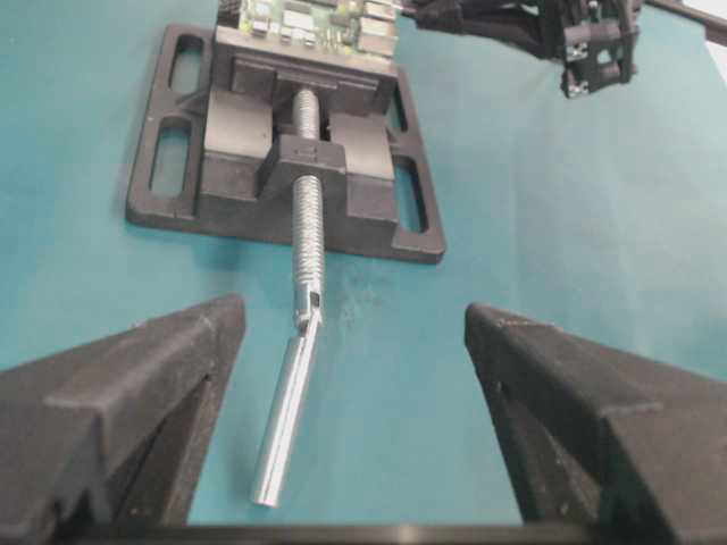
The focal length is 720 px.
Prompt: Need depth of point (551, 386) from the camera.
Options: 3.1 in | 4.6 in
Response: 4.6 in

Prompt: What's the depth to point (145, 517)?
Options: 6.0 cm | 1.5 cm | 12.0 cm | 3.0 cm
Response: 12.0 cm

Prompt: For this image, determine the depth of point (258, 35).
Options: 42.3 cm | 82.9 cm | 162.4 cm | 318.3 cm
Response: 42.3 cm

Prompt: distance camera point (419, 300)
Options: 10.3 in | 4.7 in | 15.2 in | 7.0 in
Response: 15.2 in

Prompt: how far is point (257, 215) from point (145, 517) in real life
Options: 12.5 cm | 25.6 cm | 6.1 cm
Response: 25.6 cm

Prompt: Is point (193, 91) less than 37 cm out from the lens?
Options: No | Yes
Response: No

